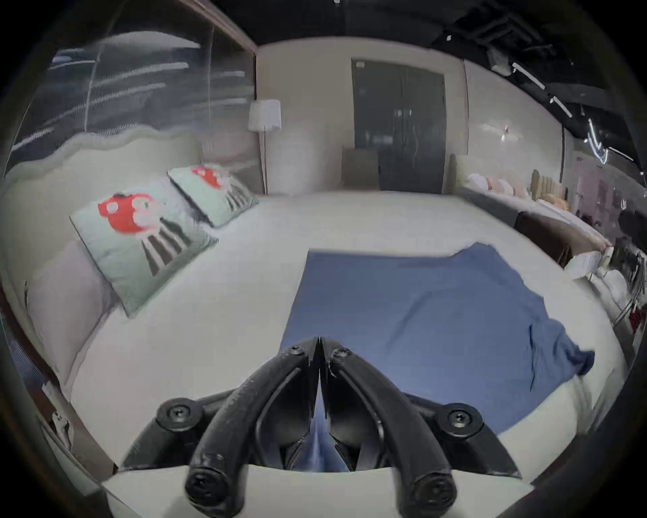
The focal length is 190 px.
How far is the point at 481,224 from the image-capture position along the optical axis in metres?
0.727

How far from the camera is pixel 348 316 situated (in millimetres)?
328

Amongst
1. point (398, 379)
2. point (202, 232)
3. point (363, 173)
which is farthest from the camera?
point (363, 173)

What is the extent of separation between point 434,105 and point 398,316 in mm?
3262

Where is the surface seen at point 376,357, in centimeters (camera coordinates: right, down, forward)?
(7.7, 14.6, 25.2)

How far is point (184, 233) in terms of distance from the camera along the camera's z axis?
0.496 metres

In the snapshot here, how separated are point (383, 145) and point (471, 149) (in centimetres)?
155.6

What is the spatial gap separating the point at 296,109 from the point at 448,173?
8.209ft

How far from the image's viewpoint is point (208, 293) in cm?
39.1

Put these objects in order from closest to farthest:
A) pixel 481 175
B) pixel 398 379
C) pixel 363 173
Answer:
pixel 398 379
pixel 363 173
pixel 481 175

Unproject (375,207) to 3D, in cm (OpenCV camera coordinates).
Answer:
(25.5, -25.6, 91.3)

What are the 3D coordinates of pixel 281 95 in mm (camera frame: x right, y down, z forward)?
(-595, -2298, 2021)

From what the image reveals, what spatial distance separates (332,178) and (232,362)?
271.1 centimetres

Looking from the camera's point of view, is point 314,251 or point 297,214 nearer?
point 314,251

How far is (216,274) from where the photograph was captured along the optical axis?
1.493ft

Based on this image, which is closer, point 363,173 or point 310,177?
point 363,173

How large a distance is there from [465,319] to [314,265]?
0.362 metres

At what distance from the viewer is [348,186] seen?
1835 millimetres

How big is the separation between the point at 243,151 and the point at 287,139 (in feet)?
2.346

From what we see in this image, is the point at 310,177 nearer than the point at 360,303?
No

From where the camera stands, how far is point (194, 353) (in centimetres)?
25.3

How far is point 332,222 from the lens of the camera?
0.737 meters

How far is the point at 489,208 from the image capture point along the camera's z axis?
1674mm
